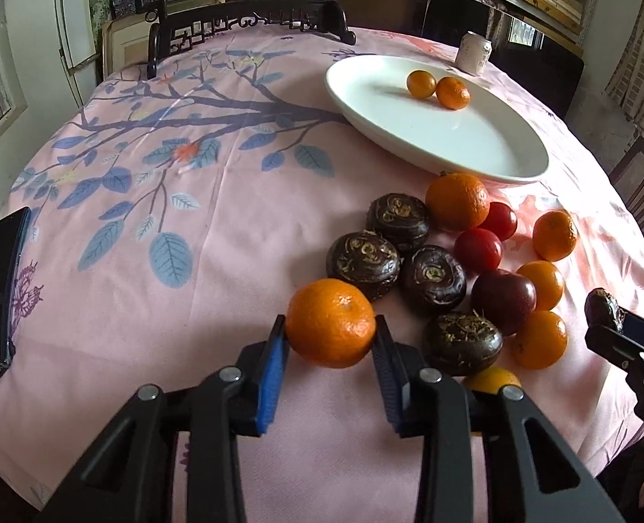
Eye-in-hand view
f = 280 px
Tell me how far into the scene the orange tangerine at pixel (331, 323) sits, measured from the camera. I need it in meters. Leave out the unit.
0.099

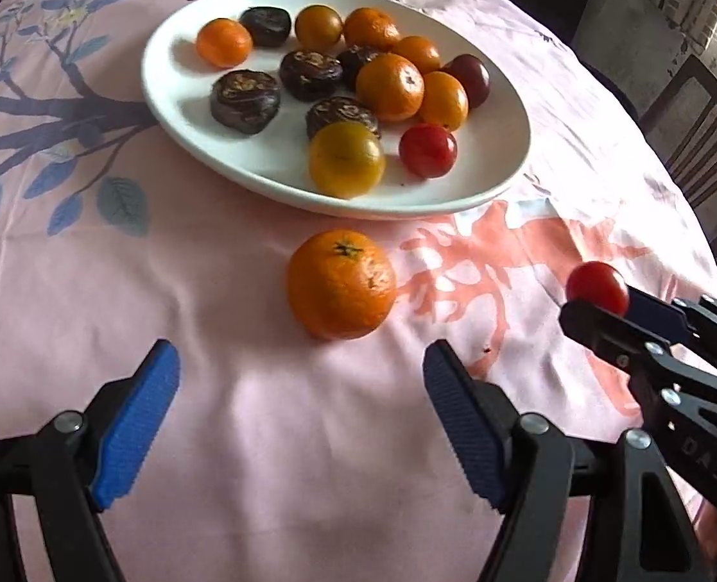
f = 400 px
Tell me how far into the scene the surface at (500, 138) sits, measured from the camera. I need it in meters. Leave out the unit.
0.233

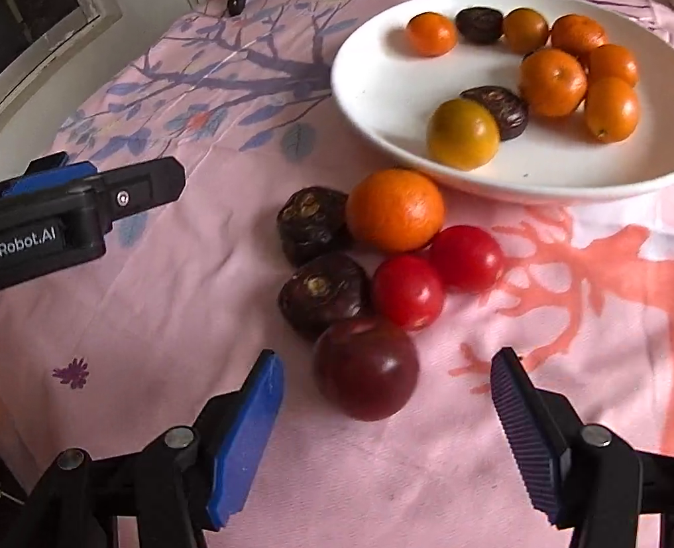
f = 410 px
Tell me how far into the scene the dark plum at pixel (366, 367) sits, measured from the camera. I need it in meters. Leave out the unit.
0.136

